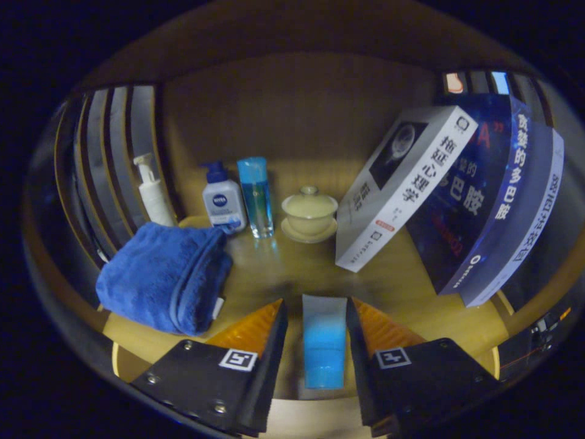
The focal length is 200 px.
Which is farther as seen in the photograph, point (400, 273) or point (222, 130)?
point (222, 130)

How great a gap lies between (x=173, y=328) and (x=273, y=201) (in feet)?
0.96

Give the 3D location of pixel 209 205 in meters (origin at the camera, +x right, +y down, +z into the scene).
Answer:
(-0.134, -0.027, 0.303)

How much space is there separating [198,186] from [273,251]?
0.724 ft

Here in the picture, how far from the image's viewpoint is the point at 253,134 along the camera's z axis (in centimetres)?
30.2

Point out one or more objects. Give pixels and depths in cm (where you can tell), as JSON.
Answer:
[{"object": "saucer", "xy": [309, 238], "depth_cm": 28.5}, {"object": "wooden countertop", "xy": [284, 268], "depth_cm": 25.5}, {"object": "clear blue bottle", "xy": [255, 196]}, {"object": "wooden back wall", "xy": [296, 115], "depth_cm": 27.9}, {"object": "white book", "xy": [403, 186], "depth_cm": 16.3}, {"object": "blue cap", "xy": [214, 173], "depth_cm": 28.2}]

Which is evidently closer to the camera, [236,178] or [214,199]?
[214,199]

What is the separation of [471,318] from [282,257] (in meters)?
0.27

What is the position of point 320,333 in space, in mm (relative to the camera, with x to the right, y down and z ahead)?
(20, 109, 140)

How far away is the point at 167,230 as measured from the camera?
0.26m

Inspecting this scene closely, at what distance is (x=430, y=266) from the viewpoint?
0.688ft

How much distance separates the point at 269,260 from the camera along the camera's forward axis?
273 mm

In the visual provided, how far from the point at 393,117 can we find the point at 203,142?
0.33 m

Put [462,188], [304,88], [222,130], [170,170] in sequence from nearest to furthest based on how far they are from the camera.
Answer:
1. [462,188]
2. [304,88]
3. [222,130]
4. [170,170]

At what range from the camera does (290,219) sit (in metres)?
0.28

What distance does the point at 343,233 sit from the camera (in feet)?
0.84

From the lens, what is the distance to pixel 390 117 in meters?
0.26

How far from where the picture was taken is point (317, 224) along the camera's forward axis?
0.27 metres
